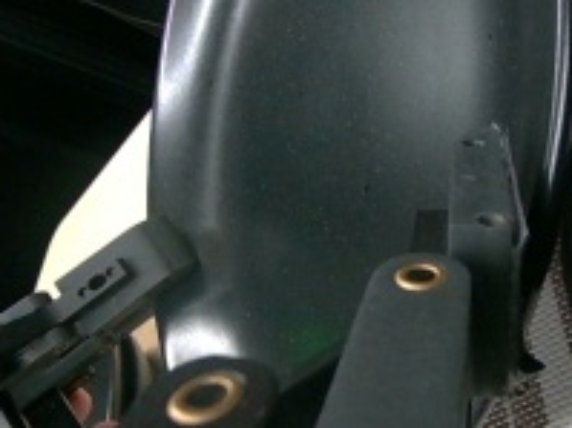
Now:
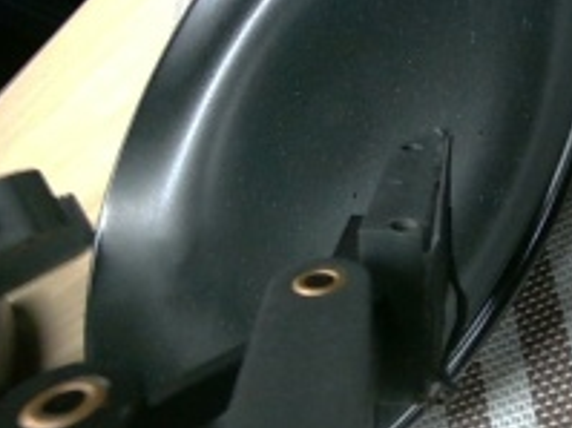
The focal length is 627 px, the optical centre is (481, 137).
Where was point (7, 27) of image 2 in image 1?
[98, 97]
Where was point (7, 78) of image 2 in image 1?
[99, 144]
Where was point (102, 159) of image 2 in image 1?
hidden
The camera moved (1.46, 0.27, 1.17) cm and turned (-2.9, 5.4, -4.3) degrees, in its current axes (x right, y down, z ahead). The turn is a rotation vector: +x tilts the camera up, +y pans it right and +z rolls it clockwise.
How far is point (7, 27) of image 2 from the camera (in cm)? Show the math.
Same point in image 1: (98, 97)
Lens distortion: too large to triangulate
Estimated depth ≈ 153.1 cm
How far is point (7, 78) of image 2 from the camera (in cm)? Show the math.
Same point in image 1: (99, 144)
Lens distortion: too large to triangulate
Estimated depth ≈ 163.7 cm
